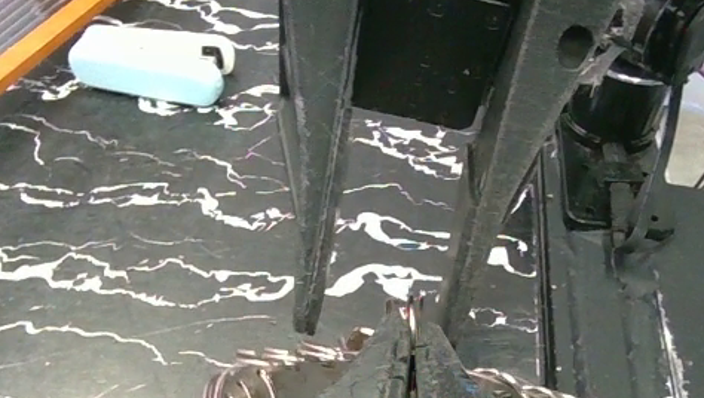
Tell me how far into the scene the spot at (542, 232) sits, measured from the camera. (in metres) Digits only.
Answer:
0.392
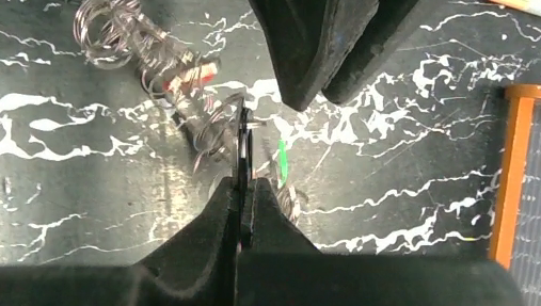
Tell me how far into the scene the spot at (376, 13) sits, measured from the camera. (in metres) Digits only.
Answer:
0.128
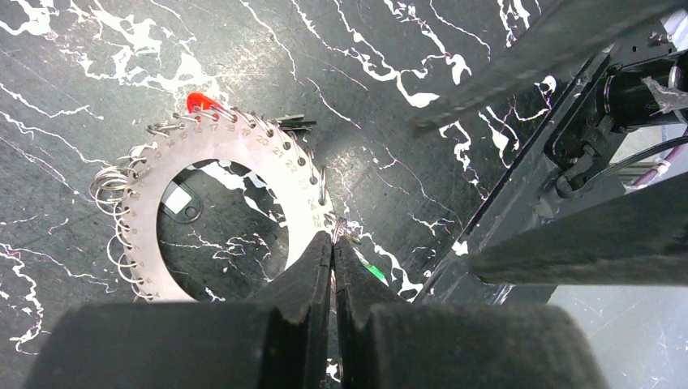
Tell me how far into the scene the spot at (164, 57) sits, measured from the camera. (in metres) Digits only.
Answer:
0.221
